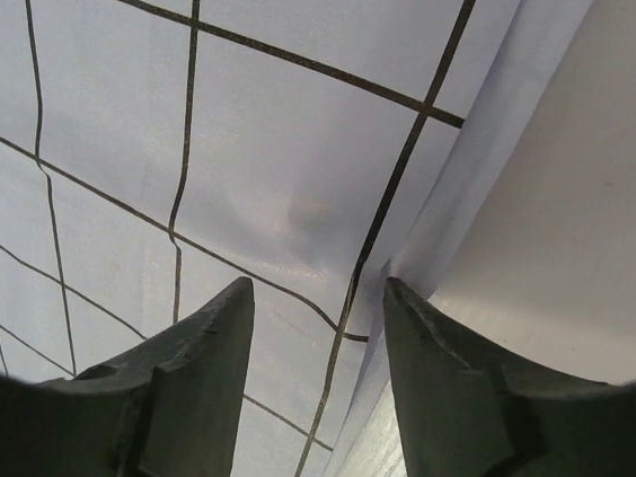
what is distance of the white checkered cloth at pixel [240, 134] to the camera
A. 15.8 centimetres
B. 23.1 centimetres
A. 15.8 centimetres

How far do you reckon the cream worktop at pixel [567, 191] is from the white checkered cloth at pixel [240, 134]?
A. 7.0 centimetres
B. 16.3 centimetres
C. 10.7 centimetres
C. 10.7 centimetres

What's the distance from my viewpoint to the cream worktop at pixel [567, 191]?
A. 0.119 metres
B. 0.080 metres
A. 0.119 metres

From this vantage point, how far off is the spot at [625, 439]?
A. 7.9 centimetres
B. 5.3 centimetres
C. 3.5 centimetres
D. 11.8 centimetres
C. 3.5 centimetres

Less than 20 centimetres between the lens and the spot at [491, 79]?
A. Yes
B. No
A. Yes

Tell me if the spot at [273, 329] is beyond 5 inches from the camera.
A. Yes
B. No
A. Yes

